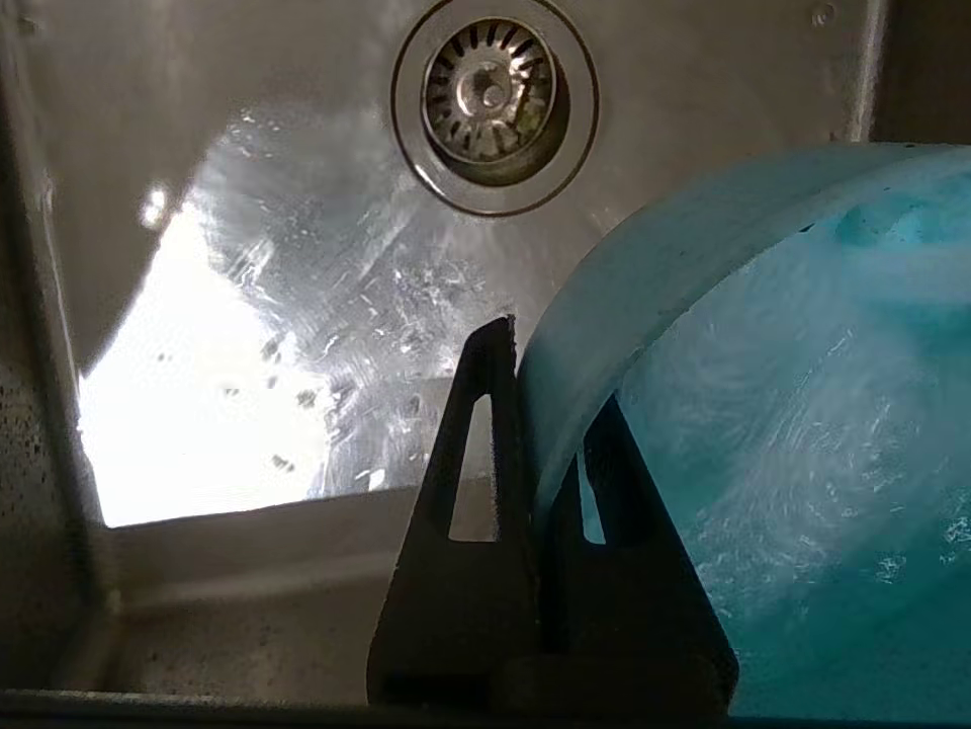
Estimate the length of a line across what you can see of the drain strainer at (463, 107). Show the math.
Physical size ≈ 12.0 cm
Opposite edges: (392, 107), (596, 107)
Size in the image = 596 − 392 = 204 px
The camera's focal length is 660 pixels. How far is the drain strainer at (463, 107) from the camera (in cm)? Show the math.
Depth = focal length × physical size ÷ size in the image = 660 × 12.0 ÷ 204 = 38.8 cm
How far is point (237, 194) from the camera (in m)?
0.341
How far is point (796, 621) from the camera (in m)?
0.152
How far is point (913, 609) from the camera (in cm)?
14.4
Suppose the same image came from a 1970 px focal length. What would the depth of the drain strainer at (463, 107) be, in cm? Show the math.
Depth = focal length × physical size ÷ size in the image = 1970 × 12.0 ÷ 204 = 115.9 cm
